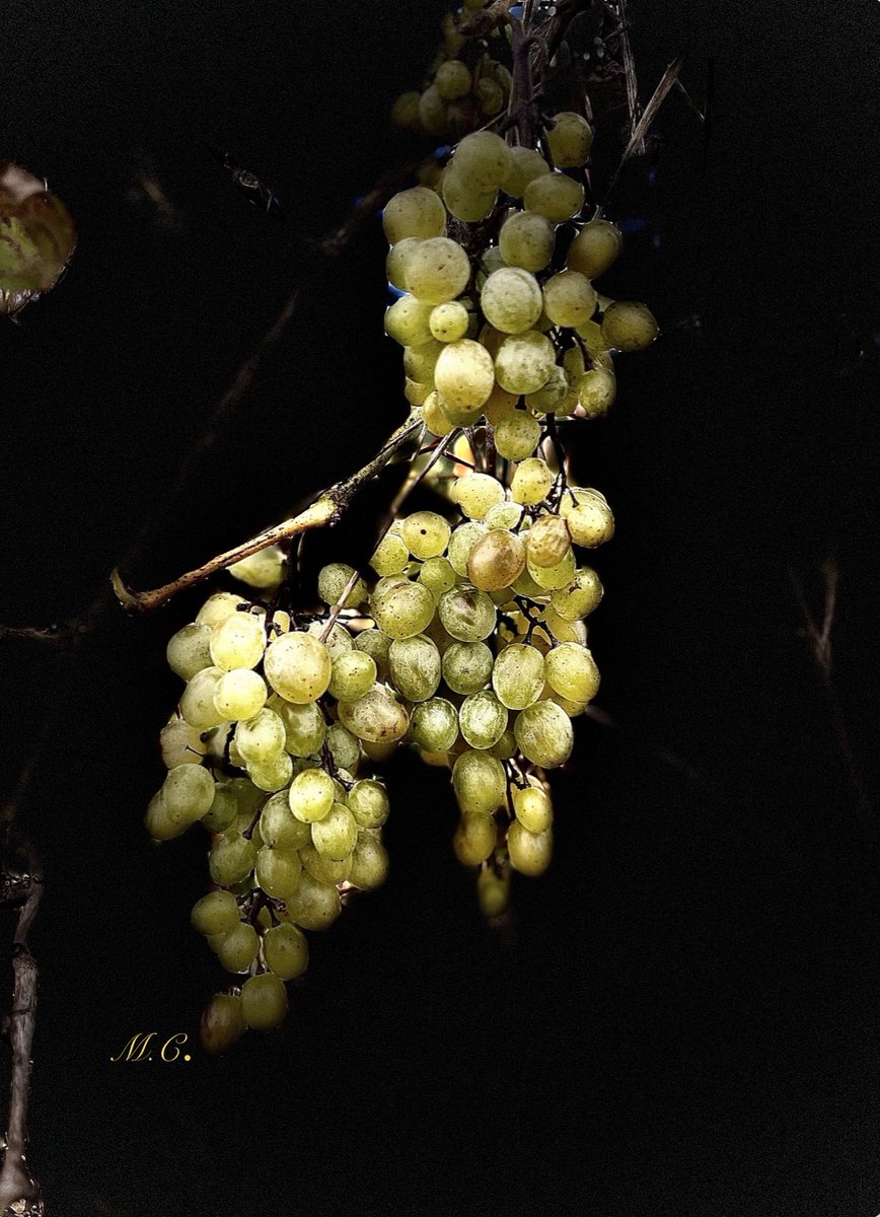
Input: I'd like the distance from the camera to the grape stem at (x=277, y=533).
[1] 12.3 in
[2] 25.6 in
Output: 1
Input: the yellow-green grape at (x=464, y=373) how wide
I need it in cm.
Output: 1.7 cm
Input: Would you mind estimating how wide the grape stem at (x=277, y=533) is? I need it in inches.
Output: 0.2 in
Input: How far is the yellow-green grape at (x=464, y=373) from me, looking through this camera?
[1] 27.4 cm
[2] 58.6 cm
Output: 1
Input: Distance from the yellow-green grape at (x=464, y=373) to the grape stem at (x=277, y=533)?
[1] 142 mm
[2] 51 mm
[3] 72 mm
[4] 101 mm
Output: 3
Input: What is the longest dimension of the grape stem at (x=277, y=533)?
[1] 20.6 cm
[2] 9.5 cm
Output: 2
